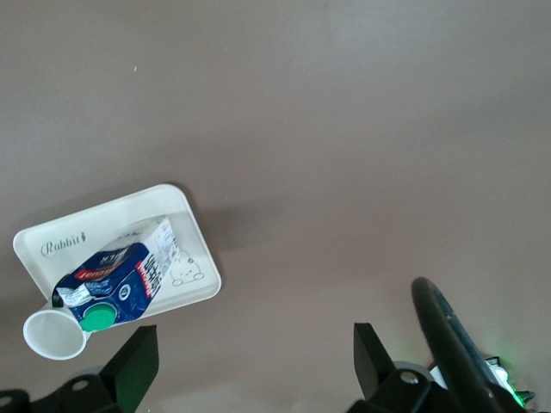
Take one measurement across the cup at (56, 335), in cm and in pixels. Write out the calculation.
True span ≈ 9.1 cm
Opposite edges: (34, 313), (76, 354)
Span in pixels = √((76 - 34)² + (354 - 313)²) = 59 px
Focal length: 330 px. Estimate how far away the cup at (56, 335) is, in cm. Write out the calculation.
Depth = focal length · true span / span in pixels = 330 · 9.1 / 59 = 50.9 cm
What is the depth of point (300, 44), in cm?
46.9
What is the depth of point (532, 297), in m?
0.627
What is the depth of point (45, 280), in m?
0.574
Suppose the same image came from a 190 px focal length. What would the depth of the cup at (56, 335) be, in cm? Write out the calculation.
Depth = focal length · true span / span in pixels = 190 · 9.1 / 59 = 29.3 cm
